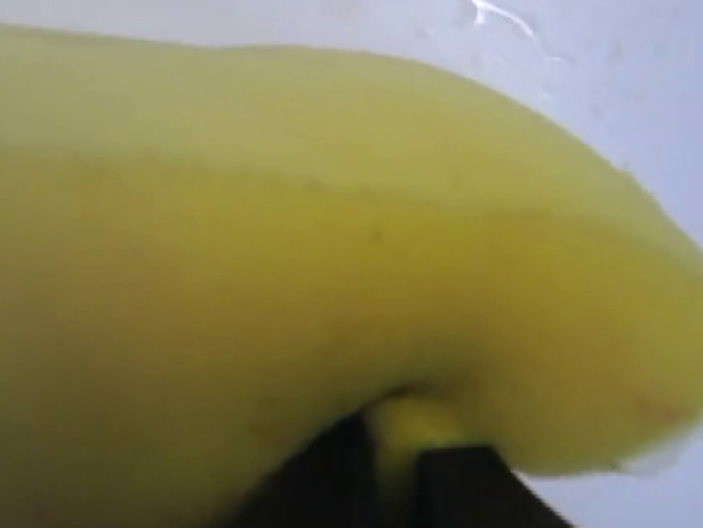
Q1. Calculate the distance from the spot at <24, 0> to the spot at <525, 203>. Measure in inches. Digits only.
A1. 3.1

Q2. How far are the spot at <324, 214> and the spot at <305, 184> from each other? Measure in inches. Digits only.
A2. 0.2

Q3. I want to know how far the spot at <24, 0> is from the camera. Measure in inches. Digits only.
A3. 4.2

Q4. How far off is the spot at <305, 184> from whoever took this picture? Measure in inches. Digits only.
A4. 4.6

Q5. Distance of the spot at <650, 188> relative to the spot at <488, 78>? Measure in inches. Digits only.
A5. 1.6

